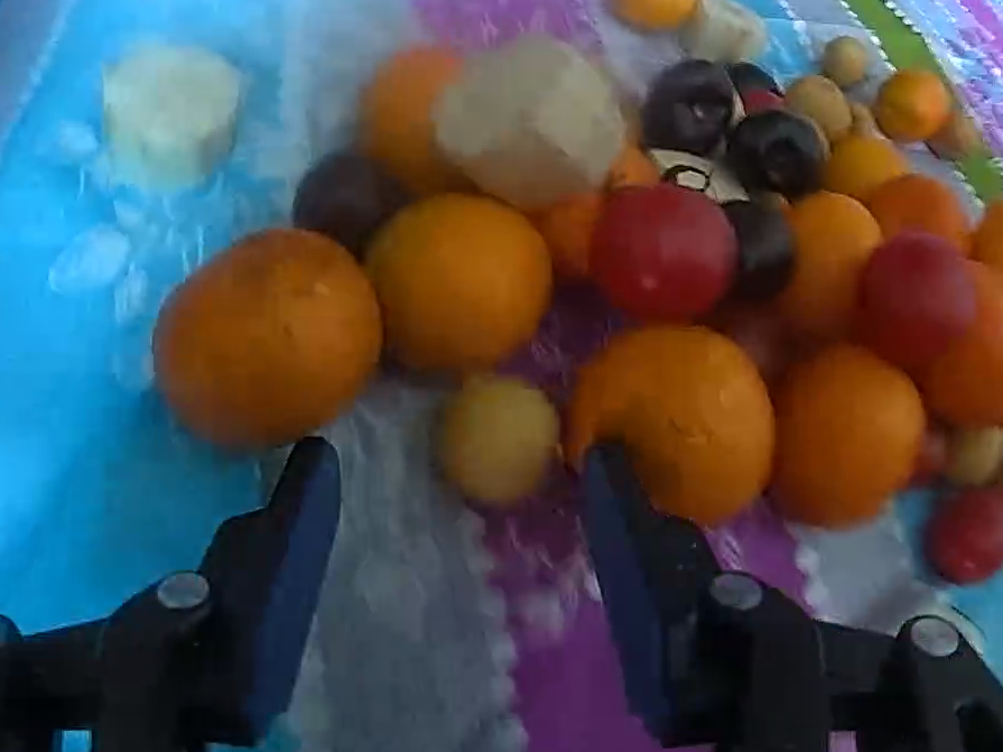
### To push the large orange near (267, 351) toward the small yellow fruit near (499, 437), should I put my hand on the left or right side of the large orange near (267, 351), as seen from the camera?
Left.

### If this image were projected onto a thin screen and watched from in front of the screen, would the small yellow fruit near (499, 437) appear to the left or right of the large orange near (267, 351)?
Right.

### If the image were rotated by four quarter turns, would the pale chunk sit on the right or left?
Left.

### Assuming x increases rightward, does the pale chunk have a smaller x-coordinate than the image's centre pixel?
Yes.

